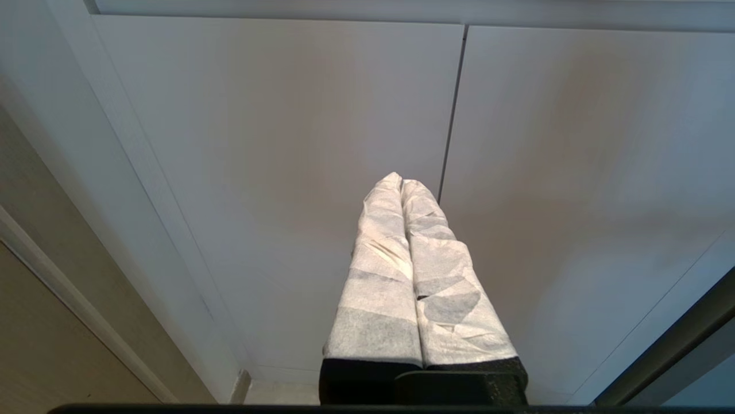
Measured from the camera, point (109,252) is 0.555 m away.
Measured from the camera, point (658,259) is 0.625 m away.
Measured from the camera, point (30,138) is 0.423 m away.
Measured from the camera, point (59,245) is 0.467 m away.
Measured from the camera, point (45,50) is 0.432 m away.
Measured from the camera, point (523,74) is 0.430 m away.
